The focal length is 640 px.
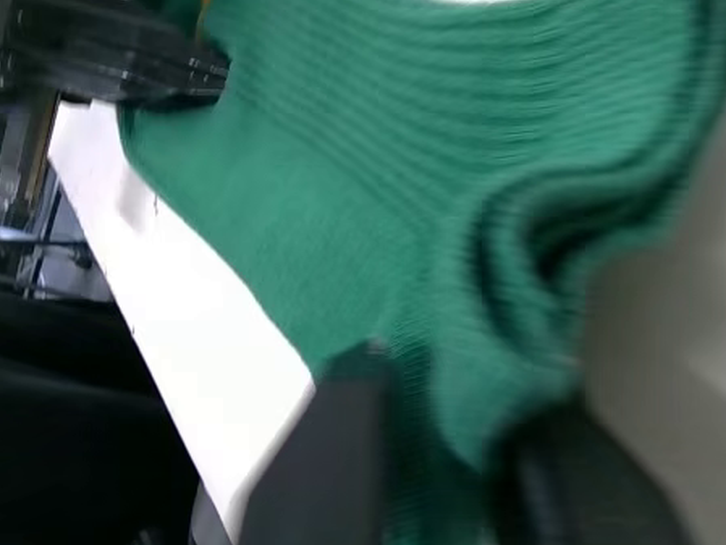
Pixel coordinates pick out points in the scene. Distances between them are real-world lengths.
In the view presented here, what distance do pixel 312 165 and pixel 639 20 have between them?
0.273ft

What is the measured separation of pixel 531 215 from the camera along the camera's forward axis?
0.076 meters

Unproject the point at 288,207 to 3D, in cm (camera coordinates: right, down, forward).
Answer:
(-1.8, -1.6, 15.6)

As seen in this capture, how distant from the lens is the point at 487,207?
78 mm

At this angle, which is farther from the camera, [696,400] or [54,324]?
[54,324]

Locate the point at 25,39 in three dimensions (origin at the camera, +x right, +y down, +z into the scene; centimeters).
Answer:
(-10.6, -7.3, 20.2)

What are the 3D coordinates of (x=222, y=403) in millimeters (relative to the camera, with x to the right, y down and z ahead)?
(-42, 39, 190)

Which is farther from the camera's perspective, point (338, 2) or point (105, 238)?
point (105, 238)

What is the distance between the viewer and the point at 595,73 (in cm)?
9.2

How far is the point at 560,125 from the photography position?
0.097 metres

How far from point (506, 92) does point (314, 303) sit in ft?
0.201

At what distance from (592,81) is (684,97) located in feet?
0.048

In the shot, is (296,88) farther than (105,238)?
No

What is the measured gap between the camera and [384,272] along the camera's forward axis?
126 mm

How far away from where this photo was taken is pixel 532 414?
70 millimetres

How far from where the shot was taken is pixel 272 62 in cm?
17.1

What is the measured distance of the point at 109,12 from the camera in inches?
7.87

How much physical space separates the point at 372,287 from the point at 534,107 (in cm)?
4.7

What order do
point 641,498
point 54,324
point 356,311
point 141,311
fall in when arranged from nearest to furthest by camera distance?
point 641,498, point 356,311, point 141,311, point 54,324

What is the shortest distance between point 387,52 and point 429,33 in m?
0.012

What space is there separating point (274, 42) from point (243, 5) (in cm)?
1.9

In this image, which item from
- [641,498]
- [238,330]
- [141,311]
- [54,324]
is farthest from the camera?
[54,324]

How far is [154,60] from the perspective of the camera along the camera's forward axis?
0.651 ft
